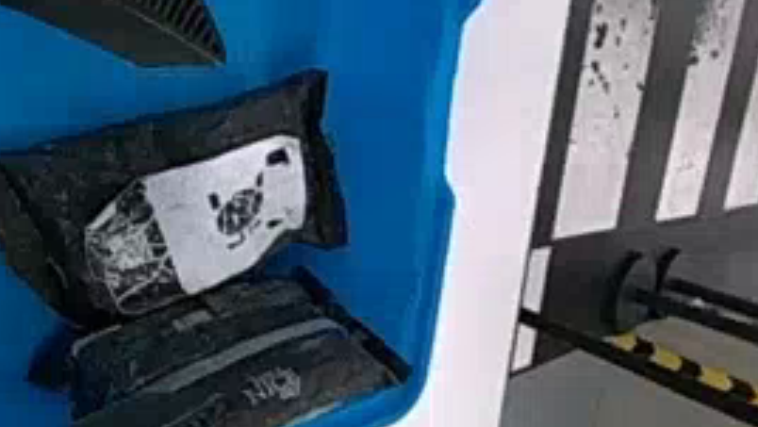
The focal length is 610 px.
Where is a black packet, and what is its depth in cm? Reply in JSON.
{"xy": [69, 202], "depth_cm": 21.6}
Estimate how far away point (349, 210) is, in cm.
31.2
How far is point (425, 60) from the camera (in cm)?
27.8
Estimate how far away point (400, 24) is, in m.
0.282
